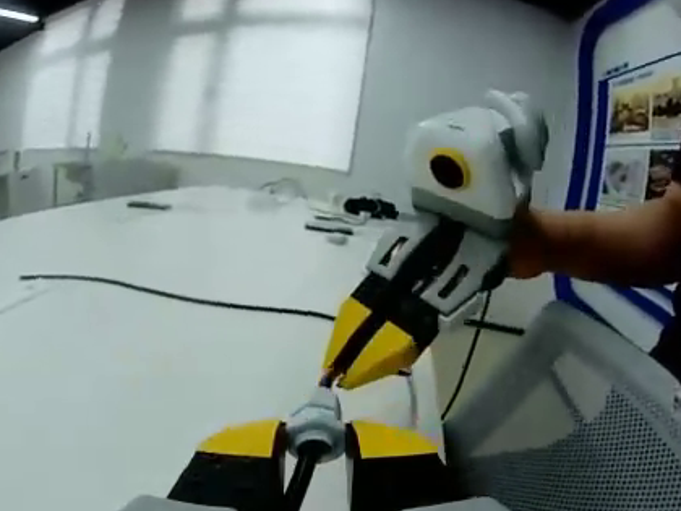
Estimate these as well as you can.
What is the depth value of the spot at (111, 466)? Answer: Around 0.2 m.
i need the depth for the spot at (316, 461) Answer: Approximately 0.1 m.
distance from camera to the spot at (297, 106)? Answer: The camera is 2.4 m from the spot at (297, 106).
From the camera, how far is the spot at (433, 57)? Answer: It's roughly 2.2 m from the lens.
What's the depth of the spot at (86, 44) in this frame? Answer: Looks like 2.5 m.
